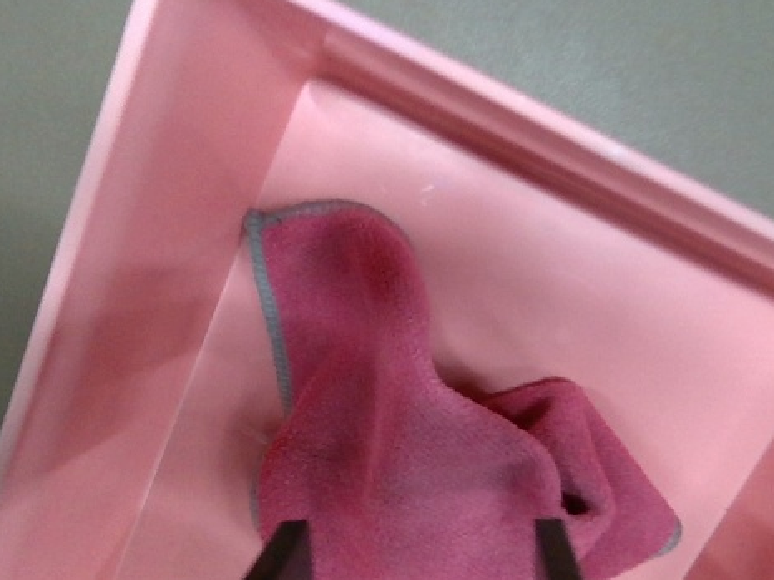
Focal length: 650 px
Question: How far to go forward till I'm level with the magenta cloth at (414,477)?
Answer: 0.049 m.

